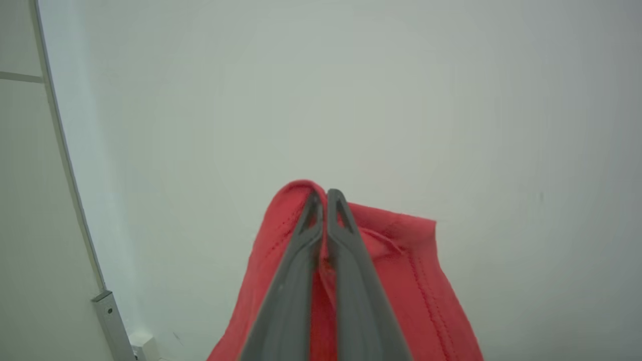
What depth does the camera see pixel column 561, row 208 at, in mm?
379 millimetres
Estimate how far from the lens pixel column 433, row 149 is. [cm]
42.3 centimetres
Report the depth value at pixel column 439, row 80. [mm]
412 millimetres
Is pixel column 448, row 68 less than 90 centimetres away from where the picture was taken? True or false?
true
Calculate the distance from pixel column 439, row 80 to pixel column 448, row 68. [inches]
1.0 inches
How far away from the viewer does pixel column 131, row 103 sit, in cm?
51.3 centimetres
